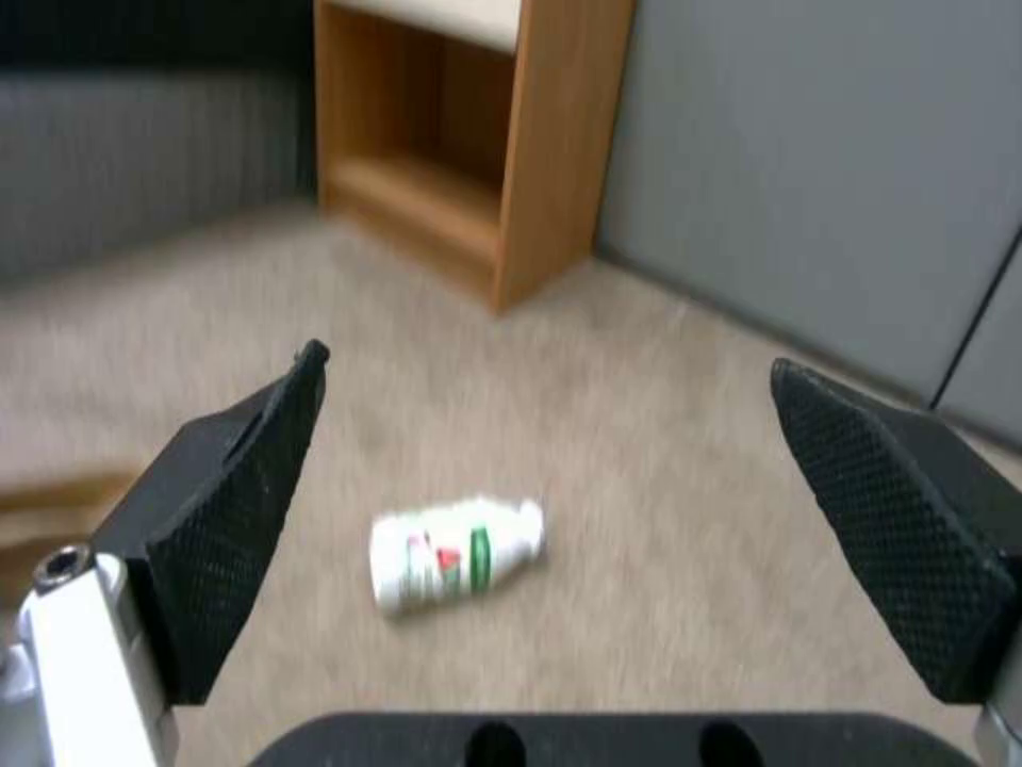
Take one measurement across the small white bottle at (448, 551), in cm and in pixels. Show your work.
True size ≈ 13.5 cm
Endpoints: (370, 568), (543, 531)
Size in pixels = sqrt((543 - 370)^2 + (568 - 531)^2) = 177 px
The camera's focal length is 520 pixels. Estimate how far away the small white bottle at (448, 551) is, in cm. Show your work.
Depth = focal length * true size / size in pixels = 520 * 13.5 / 177 = 39.7 cm
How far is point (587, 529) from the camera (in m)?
0.47
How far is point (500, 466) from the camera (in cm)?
50.9
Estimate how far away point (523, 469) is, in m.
0.51
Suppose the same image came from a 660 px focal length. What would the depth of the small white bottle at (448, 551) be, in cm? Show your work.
Depth = focal length * true size / size in pixels = 660 * 13.5 / 177 = 50.3 cm
